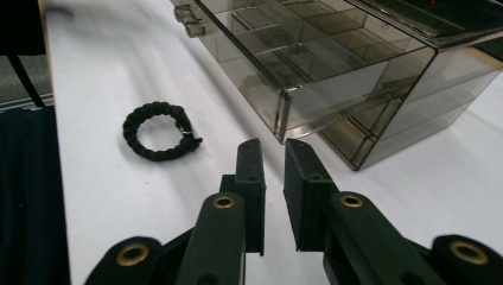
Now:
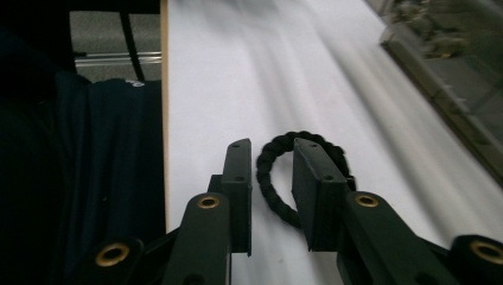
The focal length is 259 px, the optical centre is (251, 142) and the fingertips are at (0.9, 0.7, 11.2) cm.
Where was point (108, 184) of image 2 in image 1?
[22, 194]
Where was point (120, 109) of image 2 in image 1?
[21, 131]
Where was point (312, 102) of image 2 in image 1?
[173, 87]
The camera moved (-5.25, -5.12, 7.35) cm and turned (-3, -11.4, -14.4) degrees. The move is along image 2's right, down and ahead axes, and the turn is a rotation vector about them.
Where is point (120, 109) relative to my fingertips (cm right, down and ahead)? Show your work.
Same point in image 1: (21, 131)
Lens distortion: small
Without the rotation = (21, 131) rotated by (3, 11.4, 14.4) degrees = (108, 76)
Parallax in y = 76 − 109 = -33 px
Pixels from centre = 76 − 142 = -66 px
Depth = (focal length × move down − pixels from centre × move ahead) / parallax = (259 × (-5.12) − (-66) × 7.35) / (-33) = (-1326.08 − (-485.1)) / (-33) = -840.98 / (-33) = 25.5 cm
Right of the camera = (x − centre x) × depth / focal length = (120 − 251) × 25.5 / 259 = -12.9 cm
Down from the camera = (y − centre y) × depth / focal length = (109 − 142) × 25.5 / 259 = -3.2 cm
From the fingertips = (right, down, depth) − fingertips = (-12.9, -3.2, 25.5) − (0.9, 0.7, 11.2) = (-13.8, -3.9, 14.3) cm
If I closed now, would that point be between the fingertips? no
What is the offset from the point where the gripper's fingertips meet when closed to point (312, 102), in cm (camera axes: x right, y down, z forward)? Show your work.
Same point in image 1: (173, 87)
Lens distortion: small
Without the rotation = (173, 87) rotated by (3, 11.4, 14.4) degrees = (243, 64)
Parallax in x = 243 − 312 = -69 px
Pixels from centre = 243 − 251 = -8 px
Depth = (focal length × move right − pixels from centre × move ahead) / parallax = (259 × (-5.25) − (-8) × 7.35) / (-69) = (-1359.75 − (-58.8)) / (-69) = -1300.95 / (-69) = 18.9 cm
Right of the camera = (x − centre x) × depth / focal length = (312 − 251) × 18.9 / 259 = 4.5 cm
Down from the camera = (y − centre y) × depth / focal length = (102 − 142) × 18.9 / 259 = -2.9 cm
From the fingertips = (right, down, depth) − fingertips = (4.5, -2.9, 18.9) − (0.9, 0.7, 11.2) = (3.6, -3.6, 7.7) cm
If I closed now, would that point be between the fingertips? no
